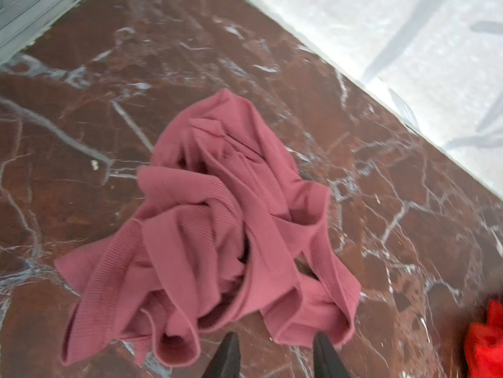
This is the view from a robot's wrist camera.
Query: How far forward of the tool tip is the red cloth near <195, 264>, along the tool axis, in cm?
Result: 7.2 cm.
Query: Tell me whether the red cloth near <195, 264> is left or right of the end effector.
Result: Left.
